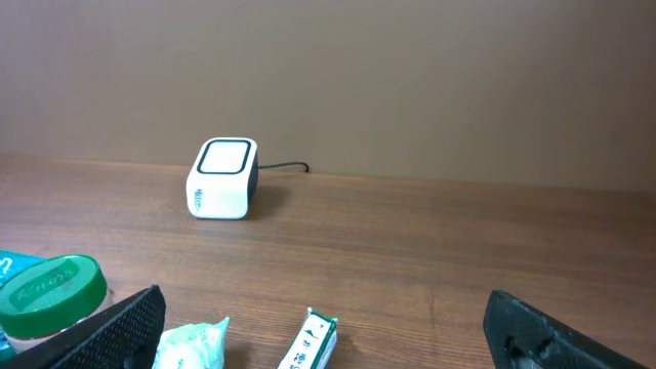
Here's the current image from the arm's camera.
Need to move the gripper toward the white barcode scanner — which way sideways should it go? -> Left.
in terms of distance from the camera, is the green lid farther or closer than the white barcode scanner? -> Closer.
Within the camera frame, is the white barcode scanner situated up or down from the green lid? -> Up.
If I jog the gripper right, will it be heading toward the green lid? True or false? -> False.
